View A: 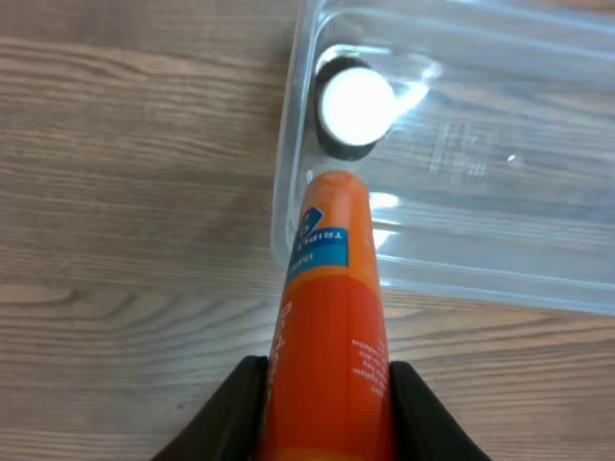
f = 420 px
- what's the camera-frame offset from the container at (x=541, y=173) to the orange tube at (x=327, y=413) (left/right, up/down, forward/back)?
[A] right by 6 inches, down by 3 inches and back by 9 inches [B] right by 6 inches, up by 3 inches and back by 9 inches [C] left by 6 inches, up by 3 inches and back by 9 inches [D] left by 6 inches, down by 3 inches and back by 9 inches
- D
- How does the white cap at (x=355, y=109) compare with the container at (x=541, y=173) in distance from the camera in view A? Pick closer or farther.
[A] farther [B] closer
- B
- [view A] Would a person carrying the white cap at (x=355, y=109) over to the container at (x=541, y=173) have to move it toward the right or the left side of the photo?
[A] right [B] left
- A
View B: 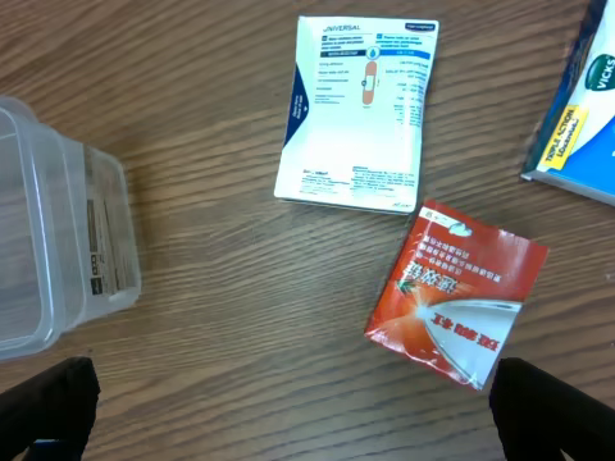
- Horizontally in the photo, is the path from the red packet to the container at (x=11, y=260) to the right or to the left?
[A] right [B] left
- B
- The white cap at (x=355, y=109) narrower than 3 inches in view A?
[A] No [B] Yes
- B
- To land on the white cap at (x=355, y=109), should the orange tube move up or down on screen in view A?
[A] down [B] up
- B
